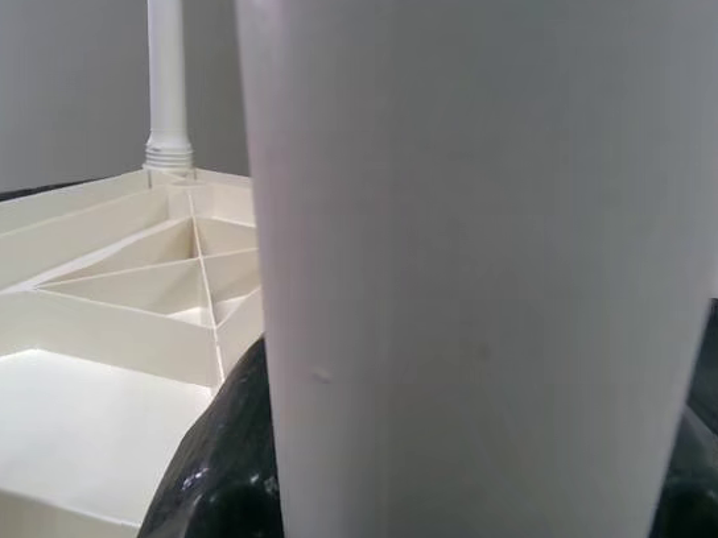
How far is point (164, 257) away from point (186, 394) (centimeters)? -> 18 centimeters
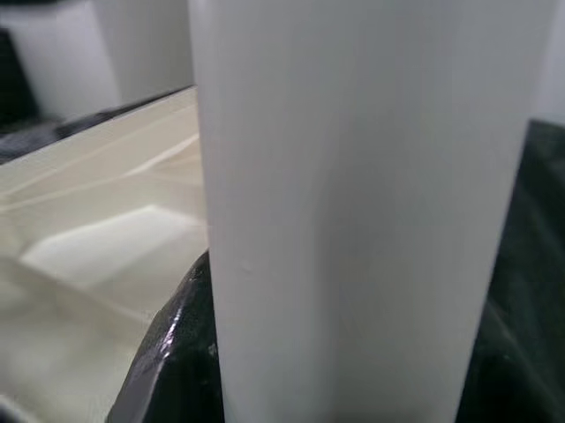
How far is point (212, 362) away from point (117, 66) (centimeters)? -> 92 centimeters
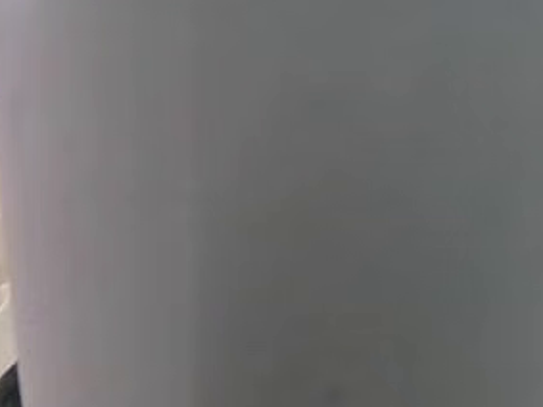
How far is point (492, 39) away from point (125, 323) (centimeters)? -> 3 centimeters
